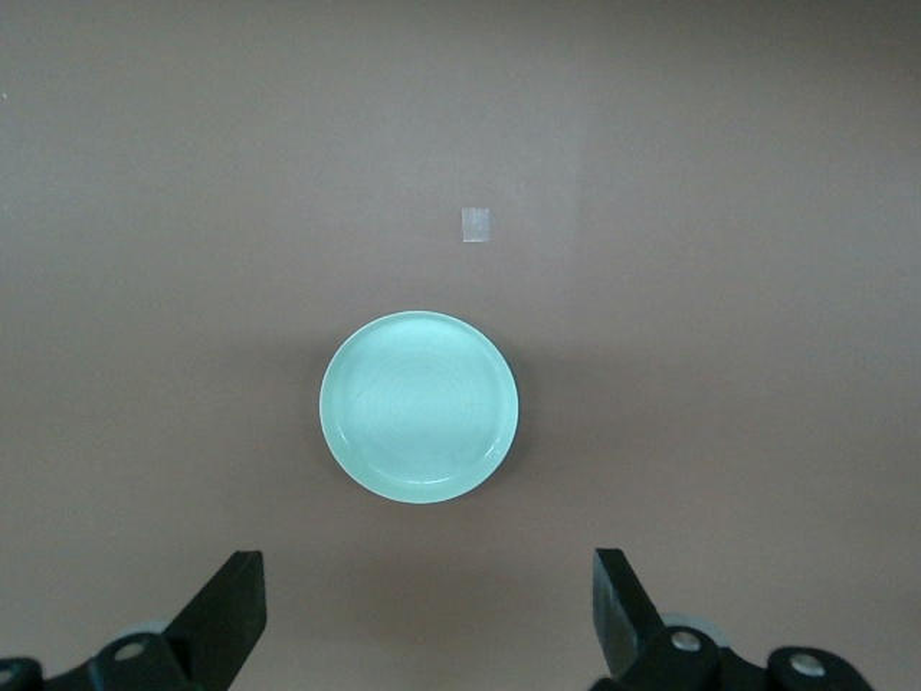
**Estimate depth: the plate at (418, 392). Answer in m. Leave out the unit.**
0.529

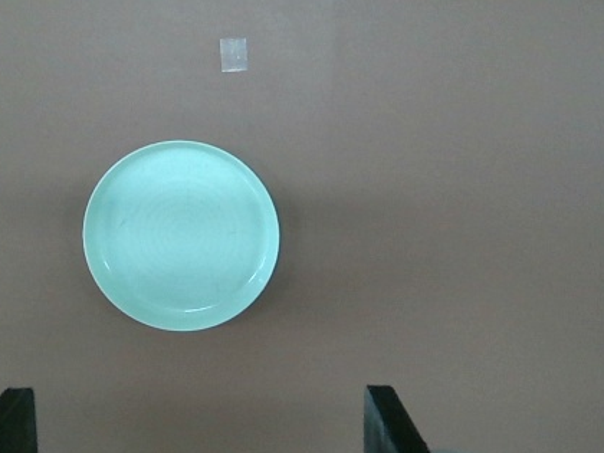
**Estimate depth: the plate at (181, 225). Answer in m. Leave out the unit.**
0.536

